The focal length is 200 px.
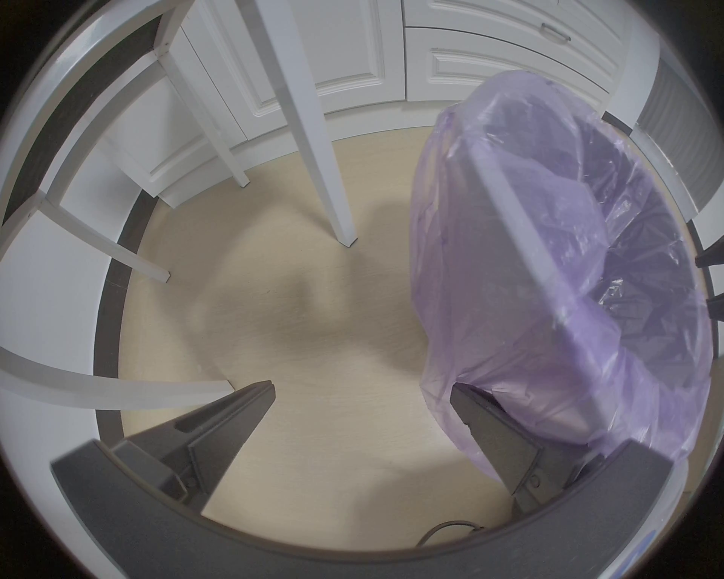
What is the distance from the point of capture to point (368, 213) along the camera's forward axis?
1.133ft

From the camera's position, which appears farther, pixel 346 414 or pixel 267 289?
pixel 267 289

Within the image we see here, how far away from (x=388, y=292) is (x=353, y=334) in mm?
80

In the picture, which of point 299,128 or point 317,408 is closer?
point 299,128

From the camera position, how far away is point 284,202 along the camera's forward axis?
1.270 feet

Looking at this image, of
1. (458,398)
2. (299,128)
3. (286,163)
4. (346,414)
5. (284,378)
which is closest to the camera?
(458,398)

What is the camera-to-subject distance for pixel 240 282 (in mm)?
335

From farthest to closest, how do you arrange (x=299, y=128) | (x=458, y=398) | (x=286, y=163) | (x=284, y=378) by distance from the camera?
(x=286, y=163) → (x=284, y=378) → (x=299, y=128) → (x=458, y=398)

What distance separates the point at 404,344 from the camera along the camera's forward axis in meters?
0.262

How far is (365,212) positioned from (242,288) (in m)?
0.268

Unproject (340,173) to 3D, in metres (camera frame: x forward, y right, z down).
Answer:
(0.397, -0.047, -0.263)

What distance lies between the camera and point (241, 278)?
13.29 inches

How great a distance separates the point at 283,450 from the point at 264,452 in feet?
0.124

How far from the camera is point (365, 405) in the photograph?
0.242m

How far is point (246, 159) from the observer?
43.4 centimetres

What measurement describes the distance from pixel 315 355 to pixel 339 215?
0.654 ft

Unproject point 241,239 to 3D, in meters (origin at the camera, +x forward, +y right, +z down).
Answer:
(0.371, -0.256, -0.108)

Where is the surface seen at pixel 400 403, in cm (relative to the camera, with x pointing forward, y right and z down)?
(23.7, 5.2, 15.0)

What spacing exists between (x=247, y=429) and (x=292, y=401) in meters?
0.220

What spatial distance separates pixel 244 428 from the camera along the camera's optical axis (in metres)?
0.064

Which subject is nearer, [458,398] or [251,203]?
[458,398]

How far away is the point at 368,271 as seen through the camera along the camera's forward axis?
306 mm

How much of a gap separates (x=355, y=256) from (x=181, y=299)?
40.9 centimetres
